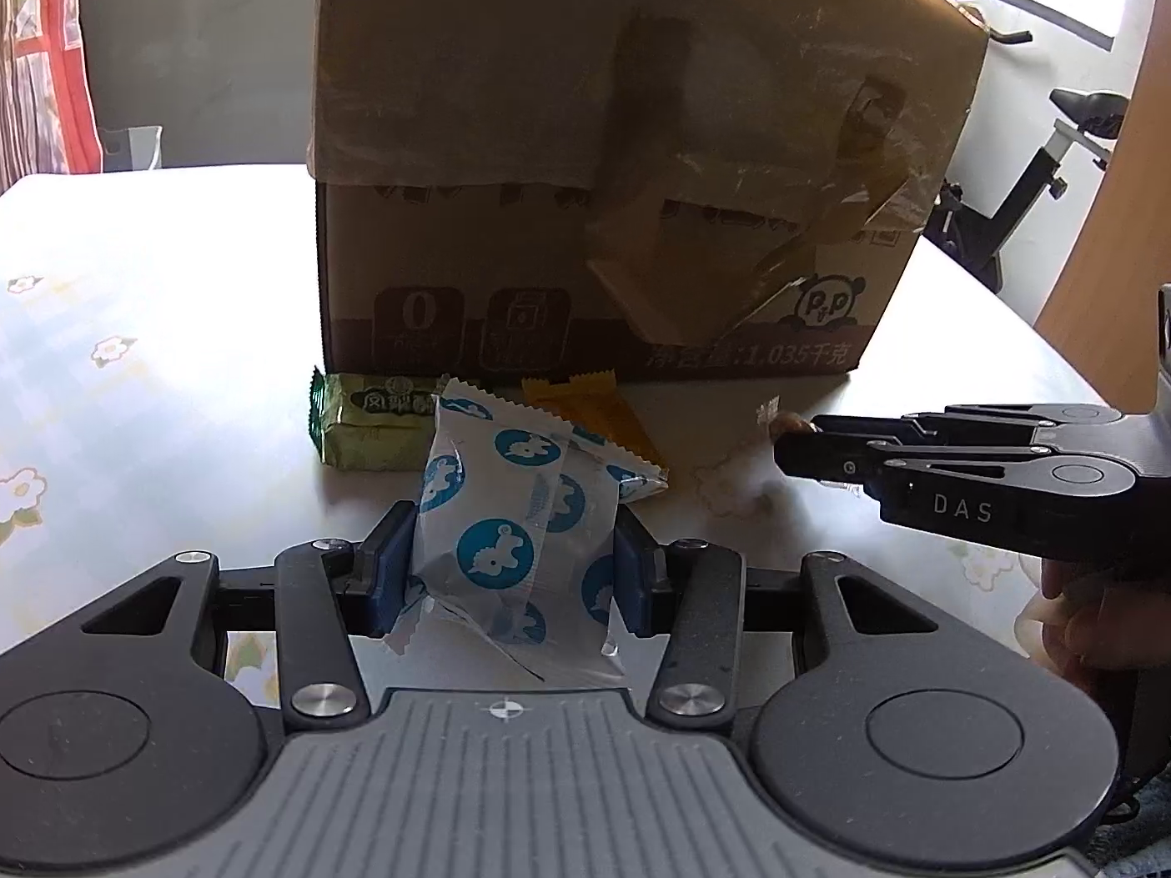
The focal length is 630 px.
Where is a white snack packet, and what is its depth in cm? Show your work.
Pixel: (521, 492)
Opposite edges: (501, 650), (557, 418)
Size in the image = sqrt((557 - 501)^2 + (650 - 418)^2) = 239 px
Physical size: about 5.1 cm
Distance from the camera = focal length * physical size / size in the image = 630 * 5.1 / 239 = 13.4 cm
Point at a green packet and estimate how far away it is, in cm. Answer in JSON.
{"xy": [369, 424], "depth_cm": 22.0}
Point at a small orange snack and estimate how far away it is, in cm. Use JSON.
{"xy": [591, 402], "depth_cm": 25.8}
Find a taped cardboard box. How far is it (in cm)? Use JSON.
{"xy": [624, 101], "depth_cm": 19.6}
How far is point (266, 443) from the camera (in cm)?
22.7
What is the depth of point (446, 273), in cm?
22.9
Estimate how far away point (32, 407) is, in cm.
21.7
